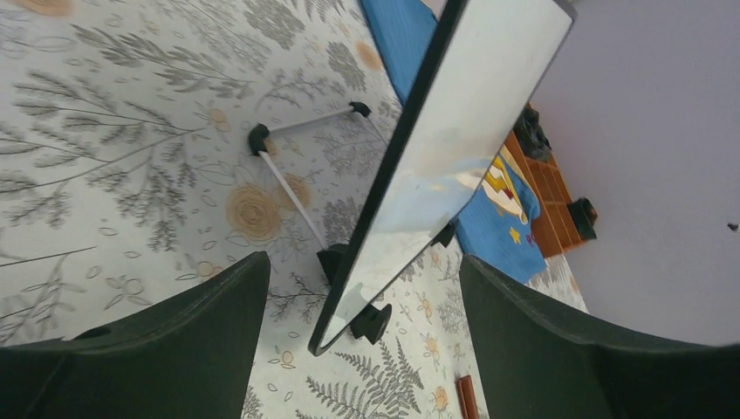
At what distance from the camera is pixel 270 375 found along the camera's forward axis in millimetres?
213

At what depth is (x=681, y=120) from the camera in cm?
71.9

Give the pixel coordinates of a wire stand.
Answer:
(284,179)

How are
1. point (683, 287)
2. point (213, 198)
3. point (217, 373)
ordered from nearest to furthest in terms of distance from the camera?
point (217, 373), point (213, 198), point (683, 287)

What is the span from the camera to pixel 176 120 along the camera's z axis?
22.9 cm

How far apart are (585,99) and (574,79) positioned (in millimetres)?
50

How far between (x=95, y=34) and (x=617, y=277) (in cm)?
93.7

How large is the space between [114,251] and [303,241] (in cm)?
11.7

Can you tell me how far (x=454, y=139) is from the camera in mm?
196

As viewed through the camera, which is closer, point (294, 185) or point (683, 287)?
point (294, 185)

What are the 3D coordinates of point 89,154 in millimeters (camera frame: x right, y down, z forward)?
(-142, -30, 186)

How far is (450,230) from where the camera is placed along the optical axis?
37.8cm

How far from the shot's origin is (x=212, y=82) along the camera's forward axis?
0.260 metres

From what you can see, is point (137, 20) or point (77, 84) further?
point (137, 20)

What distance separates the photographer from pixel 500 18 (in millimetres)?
148

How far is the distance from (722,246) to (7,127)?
98.5cm

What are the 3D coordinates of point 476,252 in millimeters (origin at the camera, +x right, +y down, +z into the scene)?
(124, 47, 443)

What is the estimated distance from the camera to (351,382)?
0.254 metres
